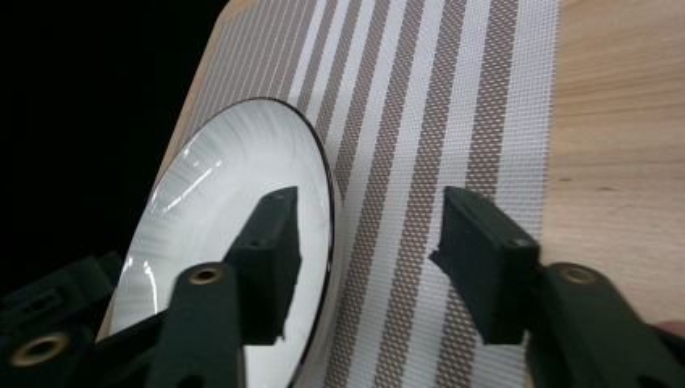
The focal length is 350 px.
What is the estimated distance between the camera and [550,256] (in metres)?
0.105

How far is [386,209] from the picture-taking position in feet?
0.487

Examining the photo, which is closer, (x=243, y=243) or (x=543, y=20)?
(x=243, y=243)

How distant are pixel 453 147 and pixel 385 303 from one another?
66 mm

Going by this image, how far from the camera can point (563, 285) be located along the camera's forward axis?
6.5 centimetres

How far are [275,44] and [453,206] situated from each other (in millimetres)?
222

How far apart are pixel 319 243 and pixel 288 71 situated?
13.1 centimetres

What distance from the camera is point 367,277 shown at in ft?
0.471

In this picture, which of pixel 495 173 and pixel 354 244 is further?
pixel 354 244

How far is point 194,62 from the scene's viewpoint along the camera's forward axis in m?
0.398

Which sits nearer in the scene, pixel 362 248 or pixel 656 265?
pixel 656 265

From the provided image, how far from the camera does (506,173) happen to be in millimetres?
121

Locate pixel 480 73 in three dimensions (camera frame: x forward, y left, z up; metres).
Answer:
(0.141, -0.056, 0.048)

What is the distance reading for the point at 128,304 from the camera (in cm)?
21.5

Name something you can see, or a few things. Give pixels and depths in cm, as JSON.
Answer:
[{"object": "plate", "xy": [218, 194], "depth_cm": 22.7}, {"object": "placemat", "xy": [451, 104], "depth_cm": 14.5}]

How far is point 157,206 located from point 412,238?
7.17 inches

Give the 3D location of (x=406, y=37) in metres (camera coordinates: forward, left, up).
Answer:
(0.175, -0.032, 0.078)

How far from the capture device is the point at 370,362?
130 mm
